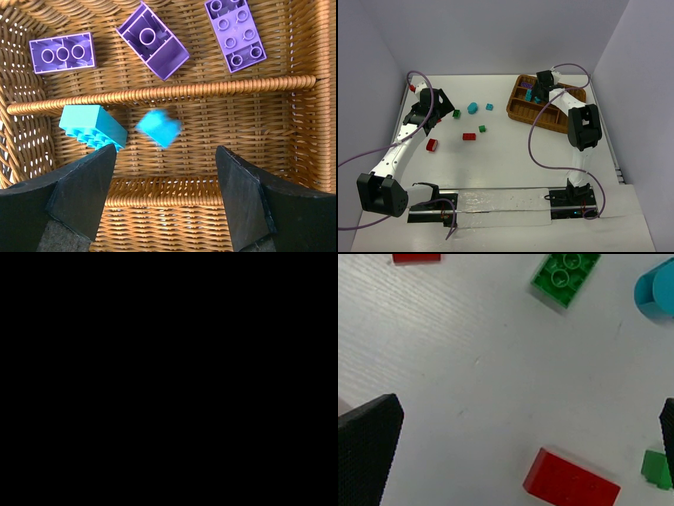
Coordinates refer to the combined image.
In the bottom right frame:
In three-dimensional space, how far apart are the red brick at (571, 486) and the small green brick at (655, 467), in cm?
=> 7cm
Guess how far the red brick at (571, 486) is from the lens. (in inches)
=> 13in
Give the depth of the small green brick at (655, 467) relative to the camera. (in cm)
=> 34cm
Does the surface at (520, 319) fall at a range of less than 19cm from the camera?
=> Nope
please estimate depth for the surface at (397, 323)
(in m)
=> 0.32m
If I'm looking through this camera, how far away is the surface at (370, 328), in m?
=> 0.32m
